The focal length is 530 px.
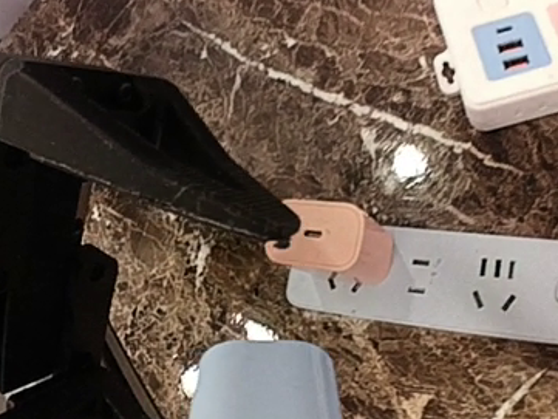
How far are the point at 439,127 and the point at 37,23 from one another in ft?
1.507

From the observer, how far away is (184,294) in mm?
320

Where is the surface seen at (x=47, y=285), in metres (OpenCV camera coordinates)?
(-0.080, 0.027, 0.171)

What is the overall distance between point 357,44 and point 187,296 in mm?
187

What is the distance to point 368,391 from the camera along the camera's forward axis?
251mm

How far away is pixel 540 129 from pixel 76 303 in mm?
230

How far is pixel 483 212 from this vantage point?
25.0 cm

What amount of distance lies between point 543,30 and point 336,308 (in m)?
0.170

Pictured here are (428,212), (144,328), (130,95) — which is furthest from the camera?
(144,328)

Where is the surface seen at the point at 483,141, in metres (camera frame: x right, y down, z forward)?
(0.106, -0.035, 0.260)

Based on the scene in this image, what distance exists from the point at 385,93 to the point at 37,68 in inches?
8.54

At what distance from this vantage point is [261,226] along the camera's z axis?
0.389 ft

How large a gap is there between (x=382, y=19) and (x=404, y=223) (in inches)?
5.20

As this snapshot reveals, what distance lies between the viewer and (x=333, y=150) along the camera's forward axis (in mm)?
300

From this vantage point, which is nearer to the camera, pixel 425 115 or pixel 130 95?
pixel 130 95

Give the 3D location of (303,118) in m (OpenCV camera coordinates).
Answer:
(0.015, -0.055, 0.316)

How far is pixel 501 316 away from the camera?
20.7cm

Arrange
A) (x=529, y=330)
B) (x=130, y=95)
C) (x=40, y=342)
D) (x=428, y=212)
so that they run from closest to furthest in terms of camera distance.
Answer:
(x=130, y=95)
(x=40, y=342)
(x=529, y=330)
(x=428, y=212)

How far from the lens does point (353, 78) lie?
1.013 feet

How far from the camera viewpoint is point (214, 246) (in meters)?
0.320

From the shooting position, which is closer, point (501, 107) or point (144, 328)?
point (501, 107)

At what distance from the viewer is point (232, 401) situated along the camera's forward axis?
0.082m
